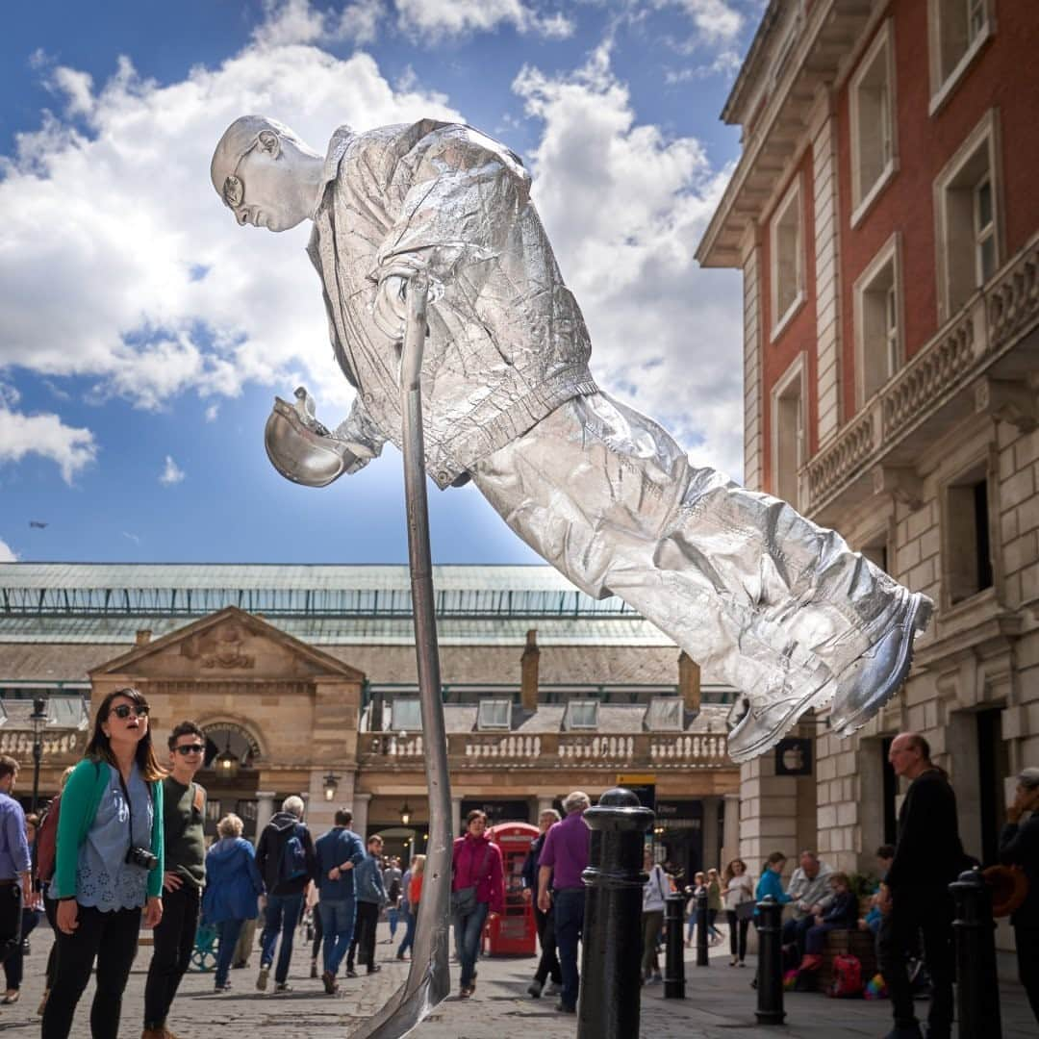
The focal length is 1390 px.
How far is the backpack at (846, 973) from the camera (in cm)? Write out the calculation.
Edges: (846, 953), (846, 999)
Actual size ~ 38.0 cm
Size in pixels = 999 - 953 = 46 px
Distance from the camera = focal length * actual size / size in pixels = 1390 * 38.0 / 46 = 1148.3 cm
